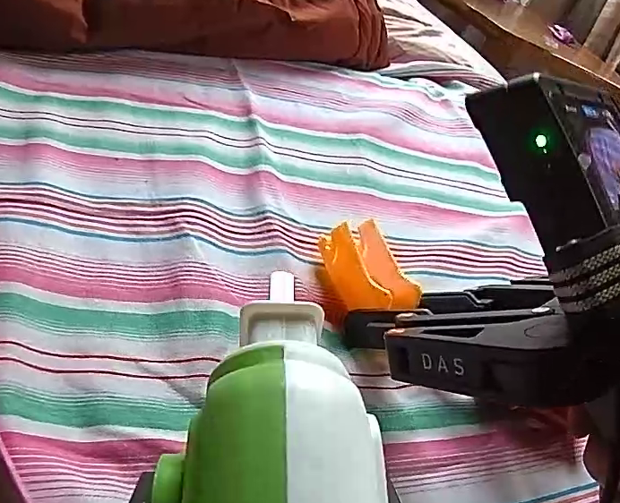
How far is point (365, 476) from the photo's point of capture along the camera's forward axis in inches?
3.48

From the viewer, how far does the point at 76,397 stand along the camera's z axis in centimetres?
18.6

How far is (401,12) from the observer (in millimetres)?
673

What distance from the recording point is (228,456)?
8.8 centimetres

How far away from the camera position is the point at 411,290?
27.1 centimetres

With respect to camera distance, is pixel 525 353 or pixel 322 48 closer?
pixel 525 353

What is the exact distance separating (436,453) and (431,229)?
6.85 inches

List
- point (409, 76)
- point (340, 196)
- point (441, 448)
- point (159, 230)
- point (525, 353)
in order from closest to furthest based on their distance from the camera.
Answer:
point (525, 353), point (441, 448), point (159, 230), point (340, 196), point (409, 76)

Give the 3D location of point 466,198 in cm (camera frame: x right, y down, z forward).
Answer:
(12.2, -4.4, 42.0)

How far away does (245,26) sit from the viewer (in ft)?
1.42

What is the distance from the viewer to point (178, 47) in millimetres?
419

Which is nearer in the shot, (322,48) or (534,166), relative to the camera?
(534,166)

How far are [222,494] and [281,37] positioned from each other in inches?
17.33

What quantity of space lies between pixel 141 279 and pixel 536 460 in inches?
8.35

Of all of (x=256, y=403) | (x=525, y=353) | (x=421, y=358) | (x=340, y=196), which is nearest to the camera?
(x=256, y=403)

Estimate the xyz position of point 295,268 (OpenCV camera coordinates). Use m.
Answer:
(-0.008, 0.009, 0.282)

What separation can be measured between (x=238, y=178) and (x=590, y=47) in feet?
5.25

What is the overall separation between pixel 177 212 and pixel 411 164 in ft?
0.69

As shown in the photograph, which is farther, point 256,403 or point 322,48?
point 322,48

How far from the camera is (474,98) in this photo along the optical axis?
17.0 centimetres

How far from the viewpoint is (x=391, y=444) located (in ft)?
0.73

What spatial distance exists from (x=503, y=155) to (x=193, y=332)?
142 millimetres

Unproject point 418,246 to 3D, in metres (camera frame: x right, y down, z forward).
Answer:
(0.069, -0.004, 0.345)
